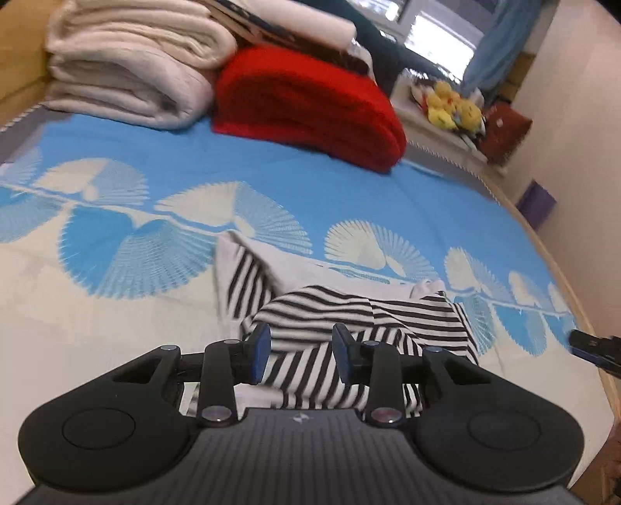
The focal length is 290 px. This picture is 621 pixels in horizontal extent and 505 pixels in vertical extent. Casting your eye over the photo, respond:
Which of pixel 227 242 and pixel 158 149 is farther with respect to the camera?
pixel 158 149

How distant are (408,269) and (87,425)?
1.886ft

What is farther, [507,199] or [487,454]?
[507,199]

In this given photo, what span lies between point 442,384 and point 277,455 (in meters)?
0.049

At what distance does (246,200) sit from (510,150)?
1535mm

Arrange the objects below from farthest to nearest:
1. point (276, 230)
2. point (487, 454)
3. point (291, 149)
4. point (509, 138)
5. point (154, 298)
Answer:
point (509, 138), point (291, 149), point (276, 230), point (154, 298), point (487, 454)

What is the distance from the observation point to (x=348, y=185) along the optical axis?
71.0 cm

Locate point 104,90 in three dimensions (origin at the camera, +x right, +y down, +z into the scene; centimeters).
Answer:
(-52.5, -44.7, 52.8)

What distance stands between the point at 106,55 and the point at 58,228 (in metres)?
0.488

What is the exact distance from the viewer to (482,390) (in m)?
0.061

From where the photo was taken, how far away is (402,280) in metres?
0.525

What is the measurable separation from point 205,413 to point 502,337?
65.4 centimetres

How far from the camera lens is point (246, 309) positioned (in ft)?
1.163

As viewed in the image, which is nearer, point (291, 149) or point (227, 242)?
point (227, 242)

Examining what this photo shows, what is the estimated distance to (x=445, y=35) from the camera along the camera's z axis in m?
1.453

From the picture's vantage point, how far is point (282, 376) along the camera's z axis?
283mm

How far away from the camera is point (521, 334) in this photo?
0.541 meters

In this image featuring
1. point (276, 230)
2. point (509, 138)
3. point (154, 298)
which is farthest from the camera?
point (509, 138)

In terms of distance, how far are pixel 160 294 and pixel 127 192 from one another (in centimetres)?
22.6

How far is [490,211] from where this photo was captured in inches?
41.14

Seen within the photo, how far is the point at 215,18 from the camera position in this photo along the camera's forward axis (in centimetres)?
52.7

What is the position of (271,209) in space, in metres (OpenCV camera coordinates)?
(-0.058, -0.095, 0.533)

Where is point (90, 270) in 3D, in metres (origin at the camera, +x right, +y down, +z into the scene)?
(-0.287, 0.013, 0.313)
